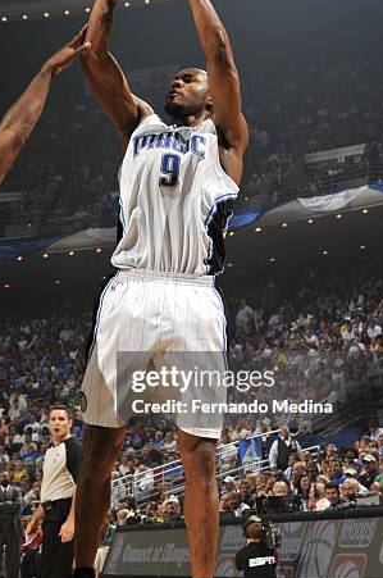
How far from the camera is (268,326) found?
23.2m

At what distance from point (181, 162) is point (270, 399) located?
745 centimetres

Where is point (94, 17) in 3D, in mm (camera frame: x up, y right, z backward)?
(1206, -432, -4587)

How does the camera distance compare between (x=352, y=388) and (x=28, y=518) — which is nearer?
(x=352, y=388)

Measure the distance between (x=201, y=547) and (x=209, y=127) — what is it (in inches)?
70.2

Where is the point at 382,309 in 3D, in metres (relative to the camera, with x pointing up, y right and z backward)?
(-0.40, 3.75, -20.51)

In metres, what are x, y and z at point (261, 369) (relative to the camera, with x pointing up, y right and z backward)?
(-0.91, 0.80, -11.82)

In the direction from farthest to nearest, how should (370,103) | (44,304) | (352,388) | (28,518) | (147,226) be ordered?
(44,304) → (370,103) → (28,518) → (352,388) → (147,226)

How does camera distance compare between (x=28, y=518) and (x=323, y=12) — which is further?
(x=323, y=12)

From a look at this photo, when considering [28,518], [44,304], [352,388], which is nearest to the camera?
[352,388]

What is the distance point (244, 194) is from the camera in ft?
78.0

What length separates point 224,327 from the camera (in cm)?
433

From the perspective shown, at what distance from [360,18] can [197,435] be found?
24.3 m

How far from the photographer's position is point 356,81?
25.0m

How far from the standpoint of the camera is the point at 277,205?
22.7 meters

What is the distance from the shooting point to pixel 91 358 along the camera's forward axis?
4232 millimetres

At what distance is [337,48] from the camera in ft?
87.8

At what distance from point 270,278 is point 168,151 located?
21.2 m

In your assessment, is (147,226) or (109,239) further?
(109,239)

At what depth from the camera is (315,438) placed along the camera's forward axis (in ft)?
37.2

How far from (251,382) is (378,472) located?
1.79 metres

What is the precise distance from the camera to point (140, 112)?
4.68m

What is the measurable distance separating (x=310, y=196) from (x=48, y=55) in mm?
11337
